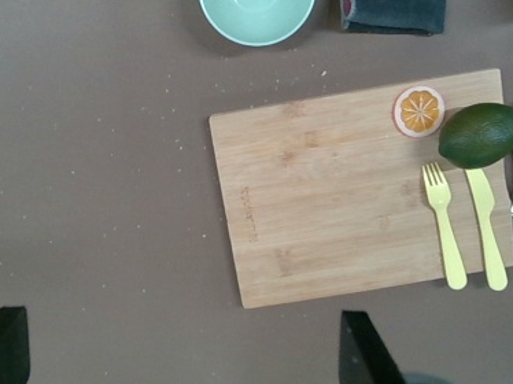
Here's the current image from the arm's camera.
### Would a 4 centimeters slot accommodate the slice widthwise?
nope

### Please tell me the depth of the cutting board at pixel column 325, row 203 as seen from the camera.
about 61.3 centimeters

